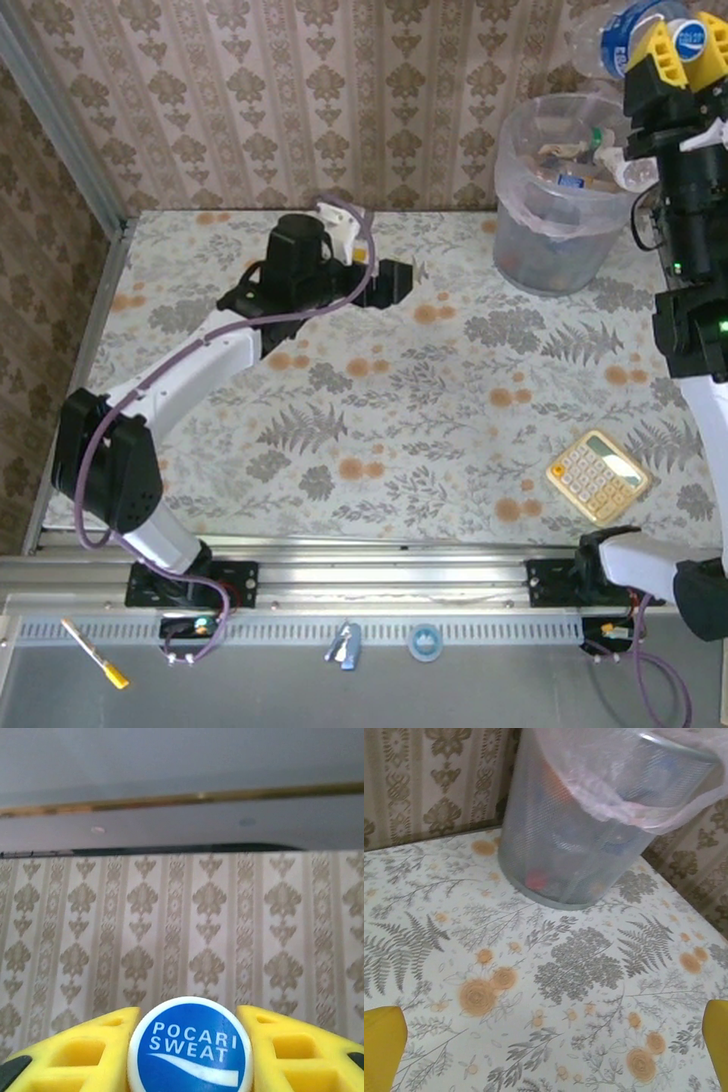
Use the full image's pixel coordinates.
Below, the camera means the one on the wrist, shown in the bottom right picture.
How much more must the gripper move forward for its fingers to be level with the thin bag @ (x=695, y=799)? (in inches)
11.0 inches forward.
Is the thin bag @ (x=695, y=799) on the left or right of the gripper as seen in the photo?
I'm going with right.
